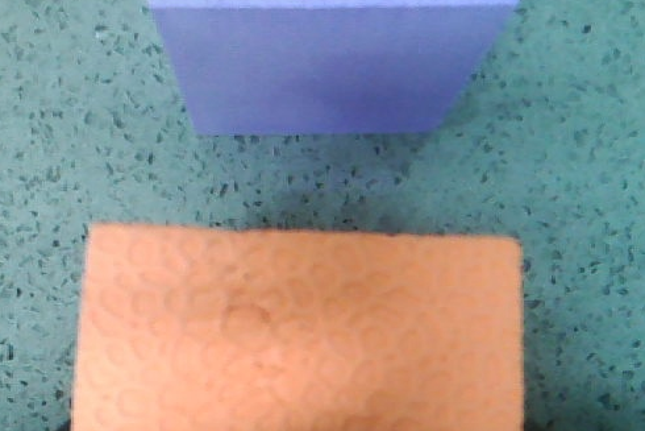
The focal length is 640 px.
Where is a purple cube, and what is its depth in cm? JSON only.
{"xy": [270, 62], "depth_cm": 12.3}
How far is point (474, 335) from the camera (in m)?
0.087
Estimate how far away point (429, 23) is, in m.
0.109
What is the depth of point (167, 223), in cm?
16.1
